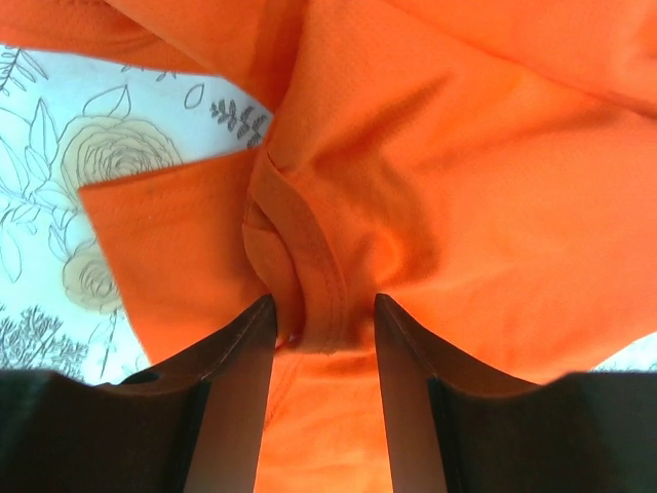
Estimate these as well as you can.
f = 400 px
Camera distance of pixel (x=562, y=30)?
Answer: 11.0 cm
Camera distance of pixel (x=229, y=274)?
Answer: 15.0 cm
Camera distance of pixel (x=418, y=280)?
Answer: 14.2 cm
Camera distance of pixel (x=305, y=71)?
Answer: 11.1 cm
Camera distance of pixel (x=391, y=84)?
Answer: 11.4 cm
Camera distance of pixel (x=585, y=233)?
Answer: 14.8 cm
How far does pixel (x=395, y=269) lie from the point of view of this shot?
Answer: 14.1 cm
I'd like to know the distance between pixel (x=585, y=233) and pixel (x=395, y=269).
Answer: 7.3 cm
